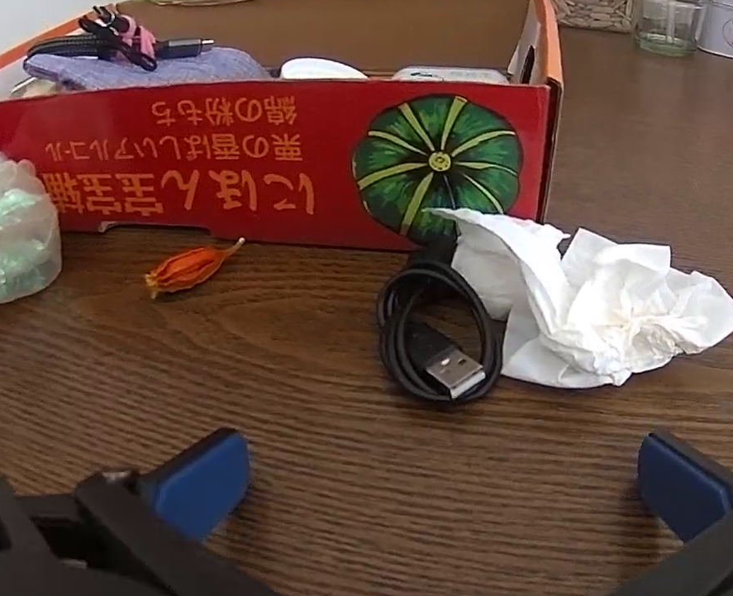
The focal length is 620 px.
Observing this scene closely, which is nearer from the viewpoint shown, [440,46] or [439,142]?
[439,142]

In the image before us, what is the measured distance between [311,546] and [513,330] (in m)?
0.089

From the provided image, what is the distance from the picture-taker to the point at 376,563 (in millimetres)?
139

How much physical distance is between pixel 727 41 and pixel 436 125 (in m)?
0.457

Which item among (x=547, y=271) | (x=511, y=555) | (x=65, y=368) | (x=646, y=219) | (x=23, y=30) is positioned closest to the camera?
(x=511, y=555)

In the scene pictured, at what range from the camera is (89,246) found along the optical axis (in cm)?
26.3

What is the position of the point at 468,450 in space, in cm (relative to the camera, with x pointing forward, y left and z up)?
(16.4, -2.8, -4.2)

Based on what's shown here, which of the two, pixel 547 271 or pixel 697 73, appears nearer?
pixel 547 271

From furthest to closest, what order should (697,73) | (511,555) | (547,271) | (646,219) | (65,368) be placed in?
(697,73), (646,219), (65,368), (547,271), (511,555)

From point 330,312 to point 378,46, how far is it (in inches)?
10.43

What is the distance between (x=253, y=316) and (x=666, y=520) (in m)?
0.152

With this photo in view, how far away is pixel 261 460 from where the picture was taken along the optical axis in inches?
6.55

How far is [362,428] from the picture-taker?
0.173 meters

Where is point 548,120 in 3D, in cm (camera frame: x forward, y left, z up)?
(19.2, -6.0, 5.9)

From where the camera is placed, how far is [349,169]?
218 millimetres

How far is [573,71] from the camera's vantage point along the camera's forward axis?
42.4cm

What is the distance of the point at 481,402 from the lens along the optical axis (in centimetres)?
17.7

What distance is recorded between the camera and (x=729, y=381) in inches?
6.77

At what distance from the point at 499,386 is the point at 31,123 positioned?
22.0cm

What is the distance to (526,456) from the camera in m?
0.160

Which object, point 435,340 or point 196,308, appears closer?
point 435,340

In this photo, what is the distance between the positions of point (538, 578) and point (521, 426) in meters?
0.048

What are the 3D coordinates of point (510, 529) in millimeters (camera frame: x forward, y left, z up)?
(143, -35, -58)
